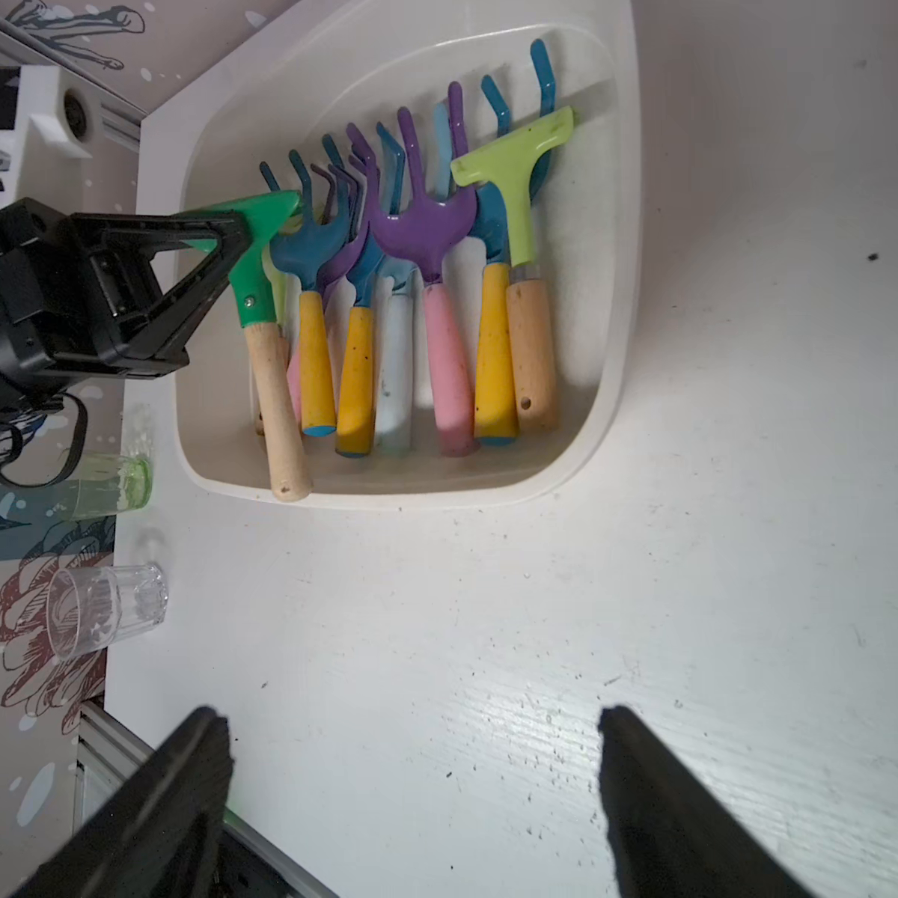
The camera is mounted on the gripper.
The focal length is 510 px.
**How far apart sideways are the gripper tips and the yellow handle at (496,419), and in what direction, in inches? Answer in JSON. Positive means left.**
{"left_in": -2.0}

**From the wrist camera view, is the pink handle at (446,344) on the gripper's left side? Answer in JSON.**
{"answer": false}

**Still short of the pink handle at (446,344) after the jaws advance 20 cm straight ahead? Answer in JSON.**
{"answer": true}

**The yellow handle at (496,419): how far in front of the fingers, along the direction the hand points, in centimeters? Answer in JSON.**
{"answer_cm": 20.8}

